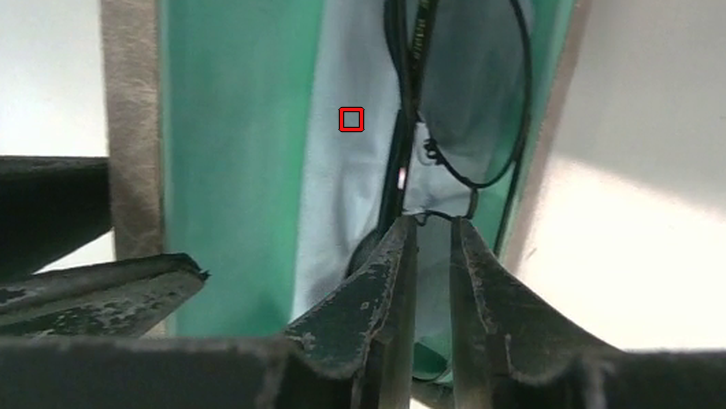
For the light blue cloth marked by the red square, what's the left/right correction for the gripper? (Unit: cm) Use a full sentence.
For the fingers to line up with the light blue cloth marked by the red square, the hand should shift 2.5 centimetres to the left.
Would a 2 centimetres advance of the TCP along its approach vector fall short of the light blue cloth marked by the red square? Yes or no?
Yes
